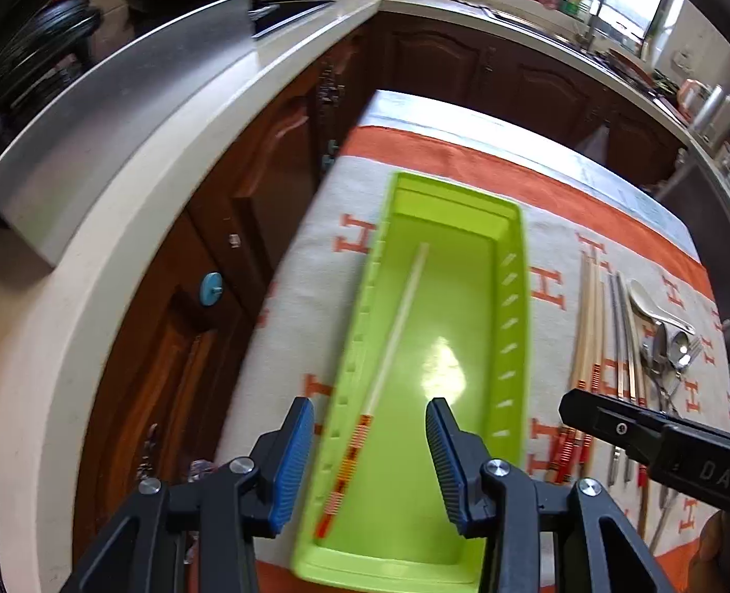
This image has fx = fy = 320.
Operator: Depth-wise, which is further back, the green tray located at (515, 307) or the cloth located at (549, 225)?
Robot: the cloth
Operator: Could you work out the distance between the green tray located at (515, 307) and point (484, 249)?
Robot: around 79 millimeters
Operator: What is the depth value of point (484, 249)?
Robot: around 278 millimeters
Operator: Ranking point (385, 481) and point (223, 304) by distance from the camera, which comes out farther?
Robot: point (223, 304)
